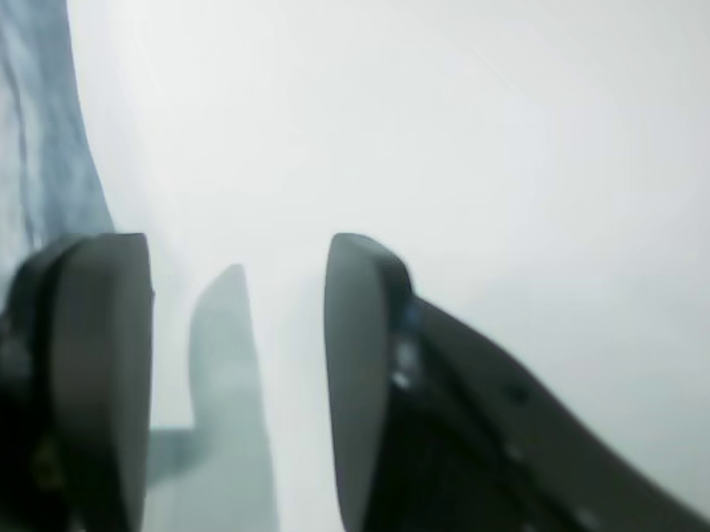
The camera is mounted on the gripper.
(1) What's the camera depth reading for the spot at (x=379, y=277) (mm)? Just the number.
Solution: 91
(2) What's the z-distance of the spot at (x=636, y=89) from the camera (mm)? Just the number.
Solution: 176
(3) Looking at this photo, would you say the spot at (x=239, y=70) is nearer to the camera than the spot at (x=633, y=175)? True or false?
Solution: true
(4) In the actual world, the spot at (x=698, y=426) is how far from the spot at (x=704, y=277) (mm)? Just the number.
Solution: 43
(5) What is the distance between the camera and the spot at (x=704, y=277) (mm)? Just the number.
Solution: 195
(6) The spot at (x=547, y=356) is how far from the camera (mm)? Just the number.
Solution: 183
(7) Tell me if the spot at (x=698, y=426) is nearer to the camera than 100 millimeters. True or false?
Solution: false
